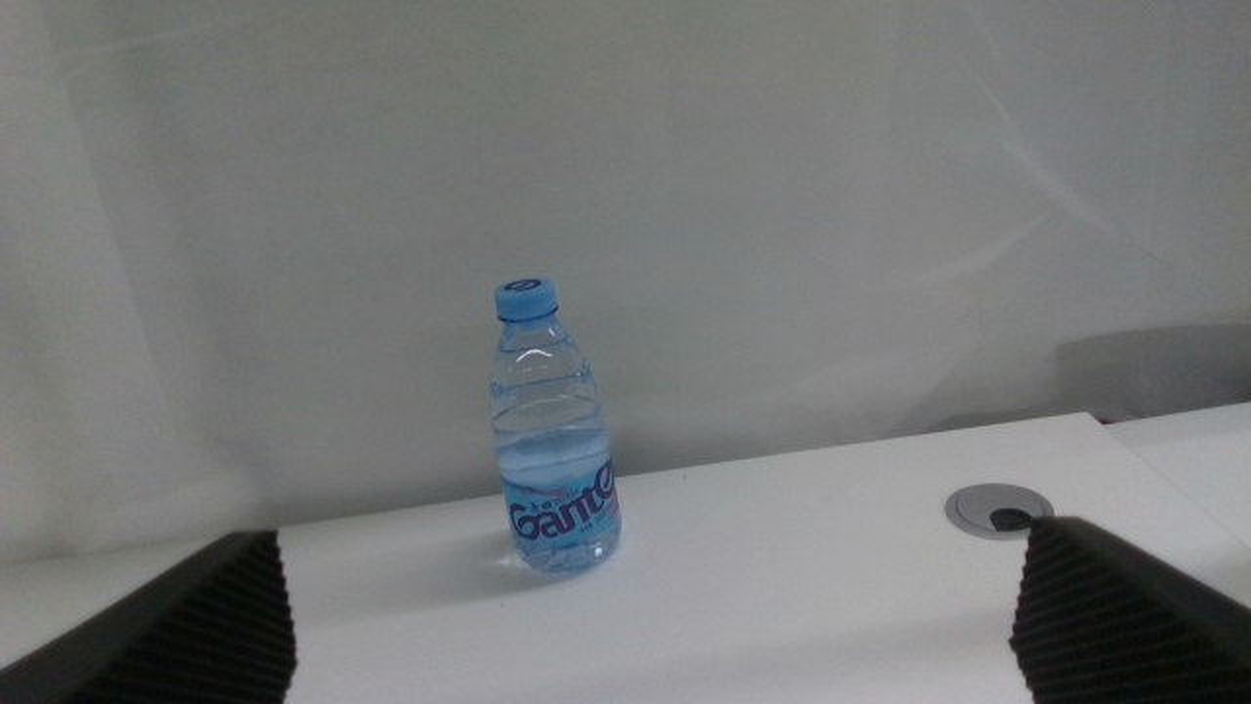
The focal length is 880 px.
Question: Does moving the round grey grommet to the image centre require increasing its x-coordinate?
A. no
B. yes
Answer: A

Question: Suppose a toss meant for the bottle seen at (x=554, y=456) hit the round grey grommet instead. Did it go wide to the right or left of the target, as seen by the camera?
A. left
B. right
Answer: B

